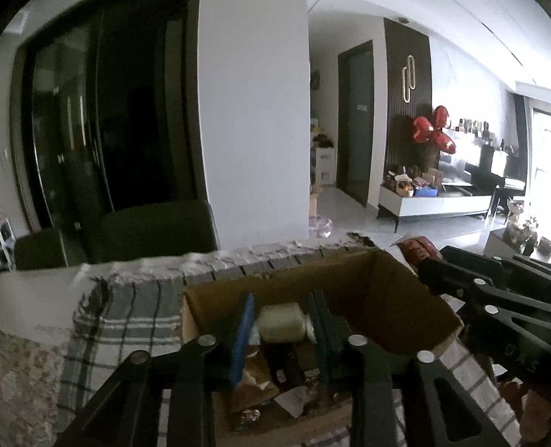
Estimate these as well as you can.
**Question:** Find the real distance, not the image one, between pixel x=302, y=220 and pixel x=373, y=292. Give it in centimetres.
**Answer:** 117.6 centimetres

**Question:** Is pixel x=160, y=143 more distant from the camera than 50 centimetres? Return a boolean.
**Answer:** true

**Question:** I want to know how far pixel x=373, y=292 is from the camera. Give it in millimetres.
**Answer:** 277 millimetres

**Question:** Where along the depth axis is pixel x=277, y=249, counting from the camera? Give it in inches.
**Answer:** 21.9 inches

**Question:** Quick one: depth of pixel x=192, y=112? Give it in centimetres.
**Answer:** 105.0 centimetres

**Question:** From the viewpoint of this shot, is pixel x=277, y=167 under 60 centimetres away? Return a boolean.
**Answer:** false

